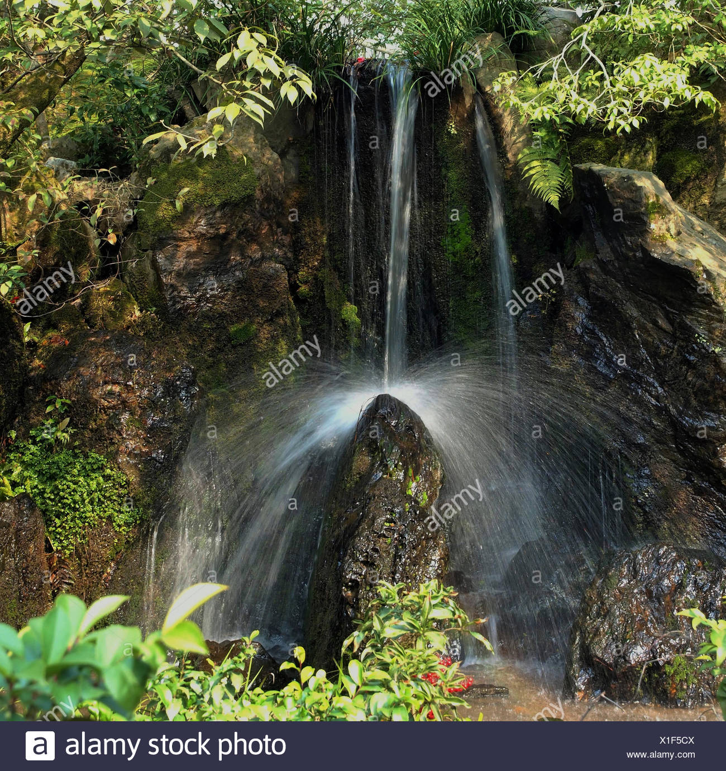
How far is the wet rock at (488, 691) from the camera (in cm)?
487.9
